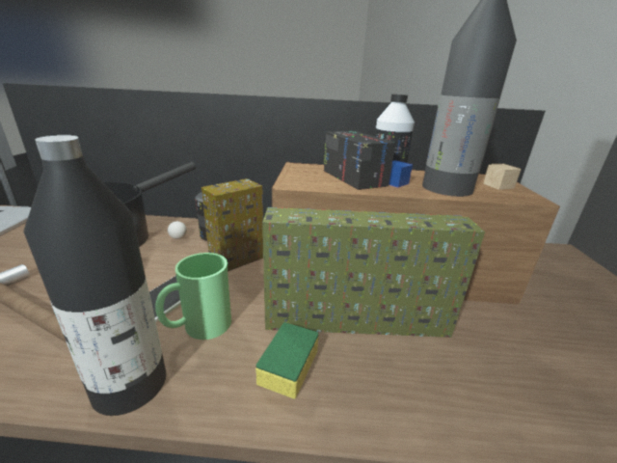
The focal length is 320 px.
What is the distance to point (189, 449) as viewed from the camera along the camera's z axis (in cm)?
35.8

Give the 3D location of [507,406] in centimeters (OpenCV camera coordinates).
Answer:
(25.6, 22.5, 40.5)

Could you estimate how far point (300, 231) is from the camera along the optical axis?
0.43m

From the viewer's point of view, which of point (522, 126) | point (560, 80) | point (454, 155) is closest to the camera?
point (454, 155)

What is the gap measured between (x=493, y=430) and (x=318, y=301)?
26.5 cm

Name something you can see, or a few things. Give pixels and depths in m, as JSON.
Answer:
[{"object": "bottle", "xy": [94, 280], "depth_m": 0.296}, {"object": "box", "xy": [359, 159], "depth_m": 0.528}, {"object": "block", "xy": [501, 177], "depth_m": 0.576}]

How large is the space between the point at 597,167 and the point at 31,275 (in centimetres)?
268.0

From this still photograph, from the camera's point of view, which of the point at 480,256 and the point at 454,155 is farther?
the point at 480,256

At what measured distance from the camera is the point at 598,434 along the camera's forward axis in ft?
1.24

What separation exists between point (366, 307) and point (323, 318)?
2.77 inches

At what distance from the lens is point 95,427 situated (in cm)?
35.9

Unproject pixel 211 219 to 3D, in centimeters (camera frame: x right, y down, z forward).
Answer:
(-18.9, -2.3, 61.4)

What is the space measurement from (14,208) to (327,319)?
93.5 centimetres

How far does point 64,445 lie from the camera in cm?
116.3

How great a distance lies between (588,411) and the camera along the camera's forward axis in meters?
0.40

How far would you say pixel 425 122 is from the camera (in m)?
1.04

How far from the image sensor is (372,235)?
0.43 m

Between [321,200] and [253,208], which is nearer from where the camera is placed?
[321,200]
